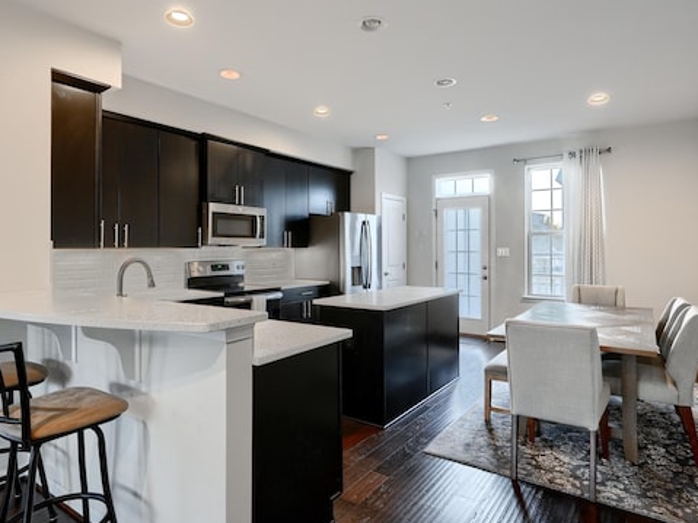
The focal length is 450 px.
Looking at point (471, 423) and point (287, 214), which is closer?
point (471, 423)

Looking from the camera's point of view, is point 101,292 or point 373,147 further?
point 373,147

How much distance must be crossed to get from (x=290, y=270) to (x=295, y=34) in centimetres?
330

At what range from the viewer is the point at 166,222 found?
3.96 metres

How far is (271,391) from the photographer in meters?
1.77

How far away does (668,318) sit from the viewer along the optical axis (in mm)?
3464

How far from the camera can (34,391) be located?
256 cm

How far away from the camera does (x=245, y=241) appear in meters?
4.60

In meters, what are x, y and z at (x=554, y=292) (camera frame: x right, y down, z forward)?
(2.66, 0.39, 5.81)

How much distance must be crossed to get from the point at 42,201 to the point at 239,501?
6.77 ft

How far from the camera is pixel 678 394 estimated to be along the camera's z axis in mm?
2649

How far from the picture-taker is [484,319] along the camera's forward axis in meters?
6.26

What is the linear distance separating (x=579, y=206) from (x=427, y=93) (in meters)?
2.64

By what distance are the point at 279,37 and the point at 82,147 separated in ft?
4.76

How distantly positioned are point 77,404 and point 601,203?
551 centimetres

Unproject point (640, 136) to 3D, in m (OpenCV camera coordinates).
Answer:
(3.35, -1.45, 5.10)

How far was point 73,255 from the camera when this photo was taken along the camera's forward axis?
12.0 feet

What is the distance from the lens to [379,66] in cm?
335

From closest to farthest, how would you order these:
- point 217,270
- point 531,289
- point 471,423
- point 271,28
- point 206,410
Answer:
1. point 206,410
2. point 271,28
3. point 471,423
4. point 217,270
5. point 531,289

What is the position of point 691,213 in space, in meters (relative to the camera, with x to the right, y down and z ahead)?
(3.73, -0.53, 4.86)

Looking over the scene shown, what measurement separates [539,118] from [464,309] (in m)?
2.84

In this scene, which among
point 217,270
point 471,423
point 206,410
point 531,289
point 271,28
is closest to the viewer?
point 206,410

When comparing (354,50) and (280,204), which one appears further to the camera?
(280,204)
